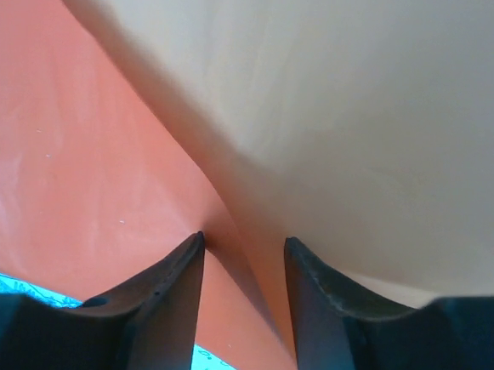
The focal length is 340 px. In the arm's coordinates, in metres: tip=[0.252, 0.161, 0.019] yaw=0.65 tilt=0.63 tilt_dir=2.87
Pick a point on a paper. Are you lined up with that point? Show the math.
Paper: pixel (76, 167)
Going straight down, the gripper lands at: (248, 237)
Gap right in the image ~ -0.090 m
Gap up in the image ~ 0.026 m
Image right, in the arm's axes = (cos(yaw), sin(yaw)) = (cos(0.65), sin(0.65)) = (0.796, 0.605)
Image up, in the arm's axes = (-sin(yaw), cos(yaw)) = (-0.605, 0.796)
Move = gap right * image right + gap up * image up = -0.090 * (0.796, 0.605) + 0.026 * (-0.605, 0.796) = (-0.087, -0.034) m
New position = tip + move = (0.252, 0.161) + (-0.087, -0.034) = (0.165, 0.127) m
Distance to move = sqrt((-0.087)**2 + (-0.034)**2) = 0.093 m
Lined up (within 0.02 m)? 0.093 >= 0.02, so no
